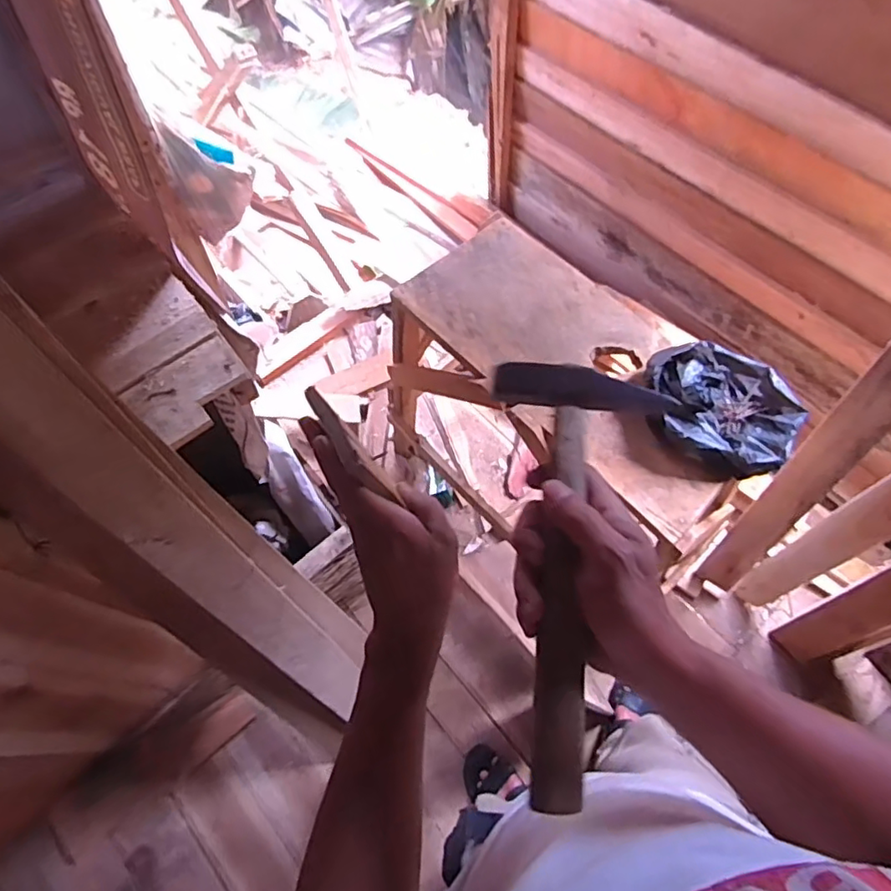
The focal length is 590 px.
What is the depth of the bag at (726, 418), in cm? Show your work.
Edges: (647, 419), (808, 418)
True size parallel to the image plane ≈ 26.1 cm
Size in the image = √((808 − 647)² + (419 − 418)²) = 161 px
Distance = focal length × true size ÷ size in the image = 590 × 26.1 ÷ 161 = 95.6 cm
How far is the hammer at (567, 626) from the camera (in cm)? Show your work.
Edges: (539, 363), (579, 812)
True size parallel to the image plane ≈ 26.6 cm
Size in the image = √((579 − 539)² + (812 − 363)²) = 451 px
Distance = focal length × true size ÷ size in the image = 590 × 26.6 ÷ 451 = 34.8 cm
